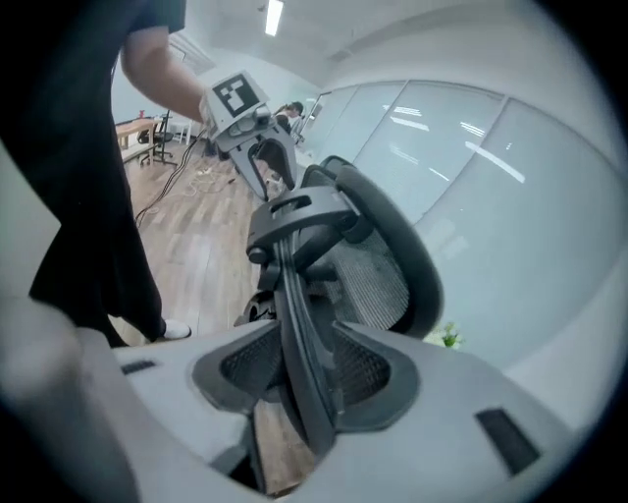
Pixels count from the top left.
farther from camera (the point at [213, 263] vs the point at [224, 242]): point at [224, 242]
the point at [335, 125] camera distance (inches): 78.8
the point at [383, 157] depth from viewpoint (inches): 47.1
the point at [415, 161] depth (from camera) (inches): 36.0
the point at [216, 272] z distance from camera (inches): 45.0
